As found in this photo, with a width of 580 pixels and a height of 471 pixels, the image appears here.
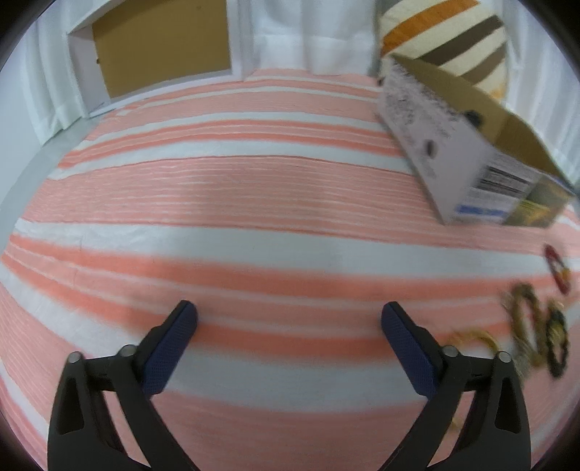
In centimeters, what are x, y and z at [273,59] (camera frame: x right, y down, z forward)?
(-3.3, -39.9, 37.6)

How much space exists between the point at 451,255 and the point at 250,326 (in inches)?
5.61

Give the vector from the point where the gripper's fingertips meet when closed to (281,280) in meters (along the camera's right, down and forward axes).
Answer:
(-0.003, -0.013, -0.011)

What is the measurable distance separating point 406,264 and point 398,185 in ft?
0.254

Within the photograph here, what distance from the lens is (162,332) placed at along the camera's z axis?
7.5 cm

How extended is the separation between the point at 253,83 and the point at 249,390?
16.48 inches

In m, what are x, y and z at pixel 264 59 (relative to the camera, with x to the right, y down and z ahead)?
(-0.052, -0.402, 0.377)

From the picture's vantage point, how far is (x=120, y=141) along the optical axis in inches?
8.70

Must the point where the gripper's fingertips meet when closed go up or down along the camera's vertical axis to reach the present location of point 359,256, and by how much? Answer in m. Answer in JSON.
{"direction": "up", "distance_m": 0.025}

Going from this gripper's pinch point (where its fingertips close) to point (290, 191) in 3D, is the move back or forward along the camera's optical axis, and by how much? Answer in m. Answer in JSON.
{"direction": "forward", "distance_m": 0.028}

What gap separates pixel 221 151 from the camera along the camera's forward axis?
0.189 m

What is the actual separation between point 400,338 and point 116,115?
534 millimetres

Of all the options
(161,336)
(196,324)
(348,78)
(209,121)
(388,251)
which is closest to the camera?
(161,336)

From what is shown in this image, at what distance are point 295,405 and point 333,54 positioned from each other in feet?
1.702

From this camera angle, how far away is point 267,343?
0.100m

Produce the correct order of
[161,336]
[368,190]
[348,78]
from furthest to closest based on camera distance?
[348,78] → [368,190] → [161,336]

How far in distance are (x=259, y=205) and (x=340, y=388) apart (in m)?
0.121

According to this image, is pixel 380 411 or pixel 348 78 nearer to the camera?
pixel 380 411

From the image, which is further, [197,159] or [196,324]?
[197,159]

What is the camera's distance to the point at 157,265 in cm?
12.1

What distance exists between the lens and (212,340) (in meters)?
0.099

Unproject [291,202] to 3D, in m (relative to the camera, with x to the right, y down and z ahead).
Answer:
(0.002, -0.026, 0.152)

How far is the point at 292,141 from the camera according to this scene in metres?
0.200

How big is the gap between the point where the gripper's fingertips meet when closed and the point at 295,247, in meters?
0.030

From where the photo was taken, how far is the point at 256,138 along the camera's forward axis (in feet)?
0.661

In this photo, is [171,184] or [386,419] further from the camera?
[171,184]

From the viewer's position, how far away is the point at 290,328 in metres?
0.105
